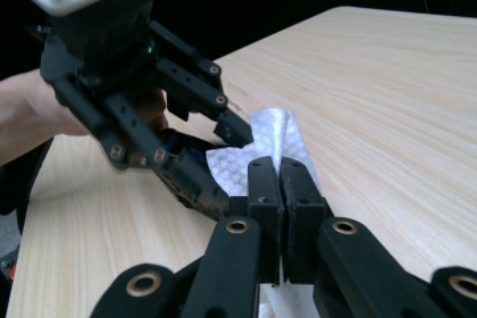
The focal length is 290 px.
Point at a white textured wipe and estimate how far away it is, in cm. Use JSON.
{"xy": [277, 135], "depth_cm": 12.2}
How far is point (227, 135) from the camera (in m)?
0.178
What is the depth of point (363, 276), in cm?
5.3
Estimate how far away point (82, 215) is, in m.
0.280
